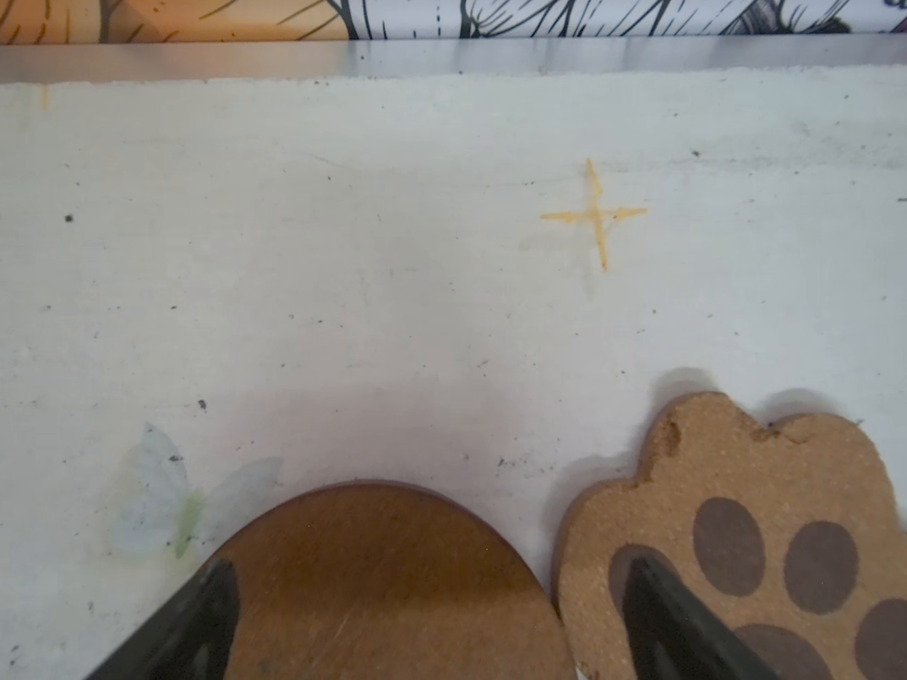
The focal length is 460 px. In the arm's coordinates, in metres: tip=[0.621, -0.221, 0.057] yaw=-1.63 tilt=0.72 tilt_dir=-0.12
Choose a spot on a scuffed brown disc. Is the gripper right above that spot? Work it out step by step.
Scuffed brown disc: at (402, 642)
Where the gripper would land: (424, 562)
Gap right in the image ≈ -0.005 m
Gap up in the image ≈ -0.017 m
Image right, in the arm's axes = (cos(yaw), sin(yaw)) = (cos(-1.63), sin(-1.63)) = (-0.059, -0.998)
Image up, in the arm's axes = (-sin(yaw), cos(yaw)) = (0.998, -0.059)
Move = gap right × image right + gap up × image up = -0.005 × (-0.059, -0.998) + (-0.017) × (0.998, -0.059) = (-0.017, 0.006) m
Target = tip + move = (0.621, -0.221) + (-0.017, 0.006) = (0.604, -0.215) m
Length of the move = √((-0.017)² + 0.006²) = 0.018 m
Lined up (within 0.02 m)? 0.018 < 0.02, so yes
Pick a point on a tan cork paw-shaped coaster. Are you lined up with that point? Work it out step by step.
Tan cork paw-shaped coaster: at (761, 509)
Where the gripper would land: (424, 562)
Gap right in the image ≈ 0.098 m
Gap up in the image ≈ 0.011 m
Image right, in the arm's axes = (cos(yaw), sin(yaw)) = (cos(-1.63), sin(-1.63)) = (-0.059, -0.998)
Image up, in the arm's axes = (-sin(yaw), cos(yaw)) = (0.998, -0.059)
Move = gap right × image right + gap up × image up = 0.098 × (-0.059, -0.998) + 0.011 × (0.998, -0.059) = (0.005, -0.098) m
Target = tip + move = (0.621, -0.221) + (0.005, -0.098) = (0.626, -0.319) m
Length of the move = √(0.005² + (-0.098)²) = 0.098 m
Lined up (within 0.02 m)? 0.098 ≥ 0.02, so no
